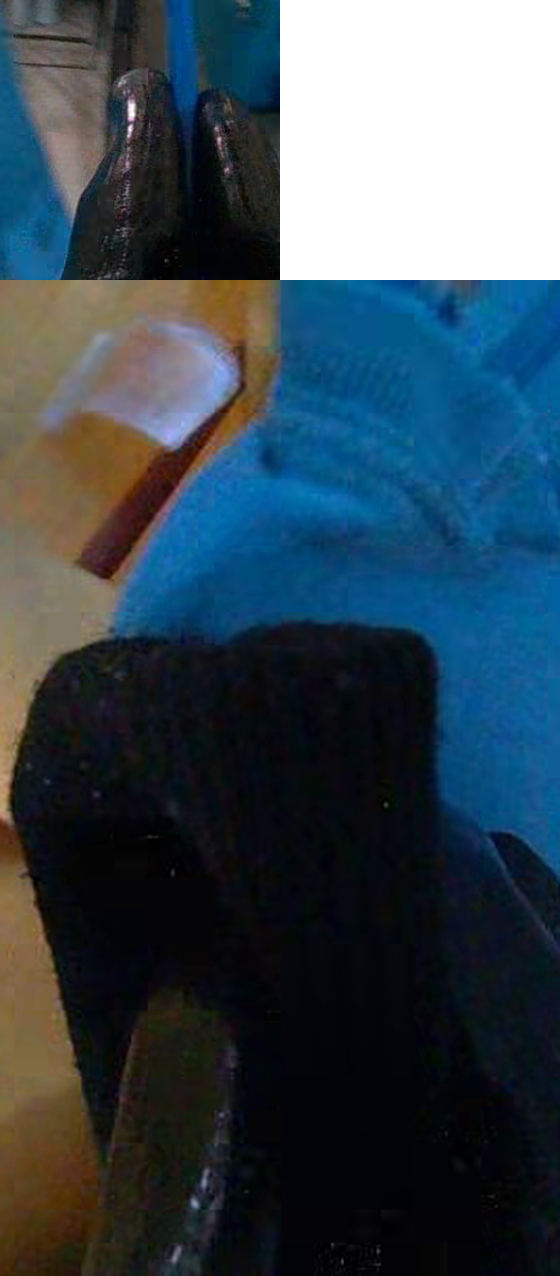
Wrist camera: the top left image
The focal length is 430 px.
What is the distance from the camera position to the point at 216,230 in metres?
0.066

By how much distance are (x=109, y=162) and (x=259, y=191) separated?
23 mm

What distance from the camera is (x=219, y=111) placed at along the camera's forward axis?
0.255ft

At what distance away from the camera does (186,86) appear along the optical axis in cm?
8.5

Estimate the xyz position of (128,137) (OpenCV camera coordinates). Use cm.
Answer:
(-0.2, 0.0, 7.1)

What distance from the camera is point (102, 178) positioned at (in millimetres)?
67

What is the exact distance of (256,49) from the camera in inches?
17.73

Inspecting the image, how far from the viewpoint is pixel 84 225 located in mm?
63

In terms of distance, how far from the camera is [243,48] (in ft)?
1.524

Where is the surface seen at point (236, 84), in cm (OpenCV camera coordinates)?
(11.3, -6.6, 49.6)

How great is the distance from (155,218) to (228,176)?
1.4cm

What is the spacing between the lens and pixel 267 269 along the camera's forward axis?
5.9 centimetres

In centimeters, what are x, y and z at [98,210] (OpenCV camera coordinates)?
(-0.6, 1.0, 6.3)

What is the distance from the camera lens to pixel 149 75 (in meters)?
0.085
